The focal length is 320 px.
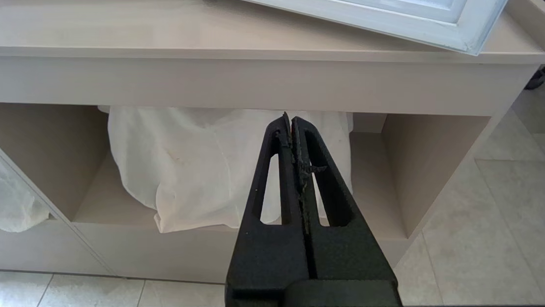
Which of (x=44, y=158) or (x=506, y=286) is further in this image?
(x=506, y=286)

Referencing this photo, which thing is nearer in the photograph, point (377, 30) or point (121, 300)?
point (377, 30)

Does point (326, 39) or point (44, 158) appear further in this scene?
point (44, 158)

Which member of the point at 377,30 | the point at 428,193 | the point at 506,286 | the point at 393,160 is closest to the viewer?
the point at 377,30

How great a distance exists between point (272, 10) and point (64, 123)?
0.58 metres

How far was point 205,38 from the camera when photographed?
1.304 feet

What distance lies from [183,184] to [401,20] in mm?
558

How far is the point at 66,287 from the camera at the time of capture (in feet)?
3.47

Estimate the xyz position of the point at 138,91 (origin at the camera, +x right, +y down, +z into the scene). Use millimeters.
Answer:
(-187, -86, 442)

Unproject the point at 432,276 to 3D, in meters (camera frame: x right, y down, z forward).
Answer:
(0.535, 0.409, 1.099)

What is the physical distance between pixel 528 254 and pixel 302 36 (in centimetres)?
124.6

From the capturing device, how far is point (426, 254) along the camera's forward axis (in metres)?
1.14

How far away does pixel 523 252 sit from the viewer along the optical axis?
1158 mm

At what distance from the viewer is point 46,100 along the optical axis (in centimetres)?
46.2

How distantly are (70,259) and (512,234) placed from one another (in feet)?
4.92

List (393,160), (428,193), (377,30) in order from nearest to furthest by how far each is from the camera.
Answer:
(377,30) → (428,193) → (393,160)

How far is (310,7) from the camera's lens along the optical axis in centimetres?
38.1

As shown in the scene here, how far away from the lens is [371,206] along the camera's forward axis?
808 millimetres

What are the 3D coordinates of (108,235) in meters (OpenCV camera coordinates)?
(-0.420, 0.210, 0.819)

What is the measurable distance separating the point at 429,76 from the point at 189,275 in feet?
2.94

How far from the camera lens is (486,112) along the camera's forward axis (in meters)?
0.46

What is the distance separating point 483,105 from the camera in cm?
44.3

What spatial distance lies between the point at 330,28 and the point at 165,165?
1.534ft
